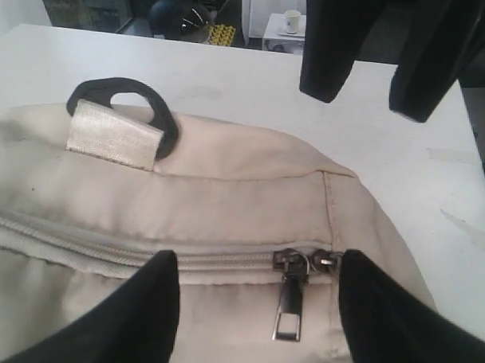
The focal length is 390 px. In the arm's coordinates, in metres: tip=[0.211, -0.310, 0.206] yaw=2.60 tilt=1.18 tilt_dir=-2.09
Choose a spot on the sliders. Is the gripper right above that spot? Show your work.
Sliders: at (290, 261)
Going straight down, the gripper lands at: (262, 336)
Offset right in the picture ≈ 0.012 m
Offset up in the picture ≈ 0.022 m
Picture right, in the arm's axes = (cos(yaw), sin(yaw)) = (cos(2.60), sin(2.60)) = (-0.857, 0.516)
Picture up, in the arm's axes = (-sin(yaw), cos(yaw)) = (-0.516, -0.857)
Move = offset right × picture right + offset up × picture up = 0.012 × (-0.857, 0.516) + 0.022 × (-0.516, -0.857) = (-0.022, -0.013) m
New position = tip + move = (0.211, -0.310) + (-0.022, -0.013) = (0.189, -0.323) m
Distance to move = √((-0.022)² + (-0.013)²) = 0.026 m
Lined up (within 0.02 m)? 0.026 ≥ 0.02, so no
